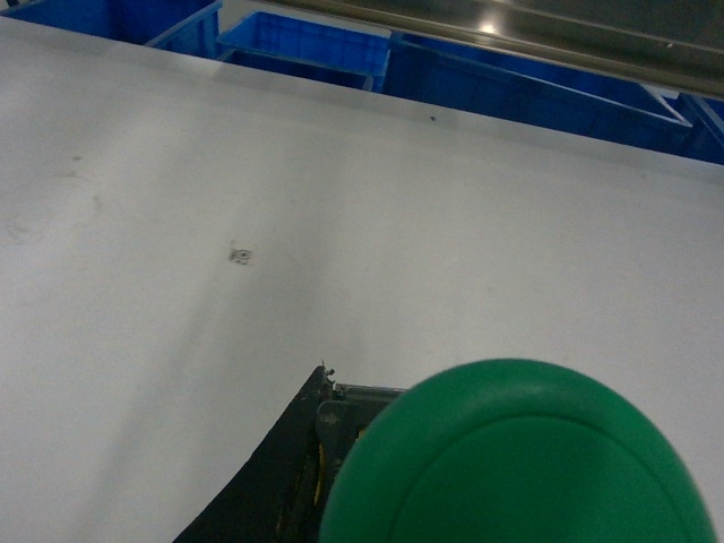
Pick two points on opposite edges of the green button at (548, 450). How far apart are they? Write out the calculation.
True span ≈ 4.5 cm
Opposite edges: (350, 450), (674, 450)
Span in pixels = 674 − 350 = 324 px
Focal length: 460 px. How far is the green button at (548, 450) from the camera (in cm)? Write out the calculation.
Distance = focal length × true span ÷ span in pixels = 460 × 4.5 ÷ 324 = 6.4 cm
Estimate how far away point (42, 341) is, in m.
0.25
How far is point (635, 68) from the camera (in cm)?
37.2
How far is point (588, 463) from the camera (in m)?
0.06
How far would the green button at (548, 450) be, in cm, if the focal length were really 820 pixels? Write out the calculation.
Distance = focal length × true span ÷ span in pixels = 820 × 4.5 ÷ 324 = 11.4 cm
